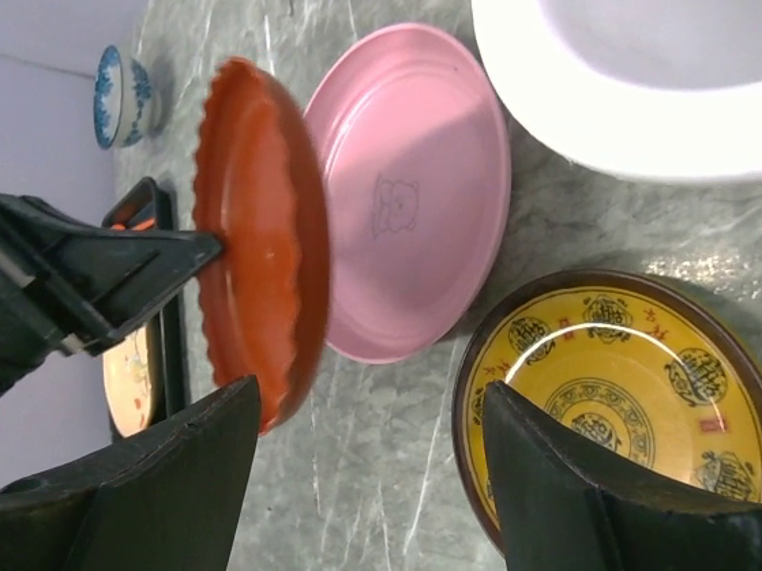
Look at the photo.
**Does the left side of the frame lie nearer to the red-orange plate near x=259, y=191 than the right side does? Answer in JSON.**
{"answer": "yes"}

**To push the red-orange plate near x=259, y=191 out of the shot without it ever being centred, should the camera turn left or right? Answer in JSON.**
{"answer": "right"}

